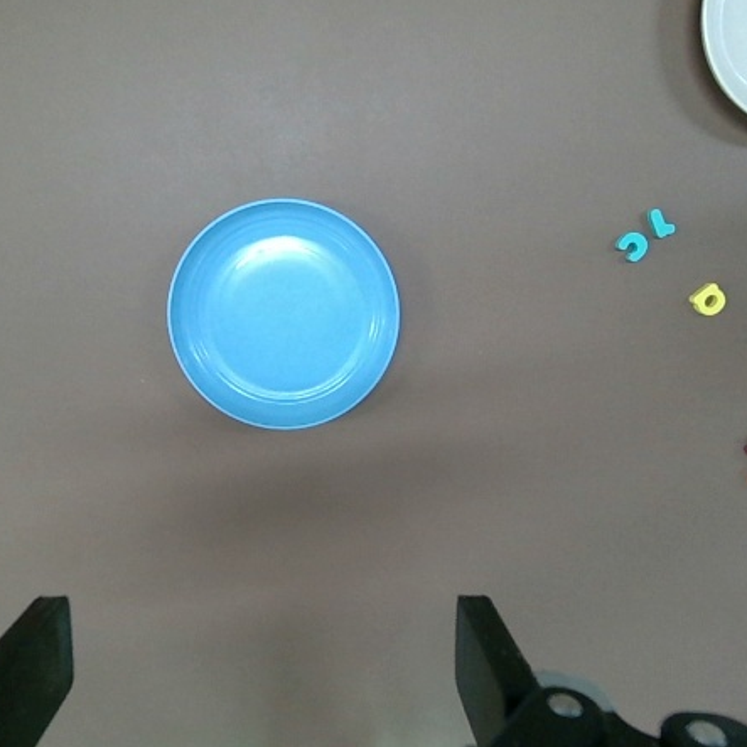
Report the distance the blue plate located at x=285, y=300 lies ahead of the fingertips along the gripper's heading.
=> About 416 millimeters.
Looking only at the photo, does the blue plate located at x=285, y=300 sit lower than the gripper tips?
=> No.
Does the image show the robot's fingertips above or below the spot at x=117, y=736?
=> Above.
